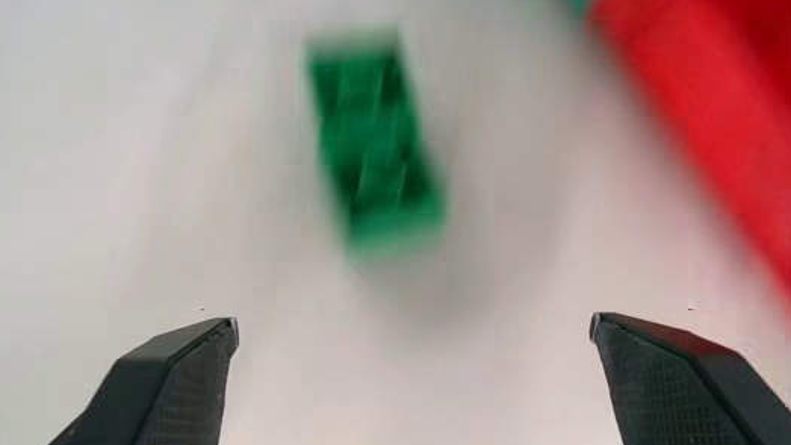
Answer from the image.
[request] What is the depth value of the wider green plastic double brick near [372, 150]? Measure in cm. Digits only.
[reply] 18.9
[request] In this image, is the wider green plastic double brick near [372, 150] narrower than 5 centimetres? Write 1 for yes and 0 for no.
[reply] 1
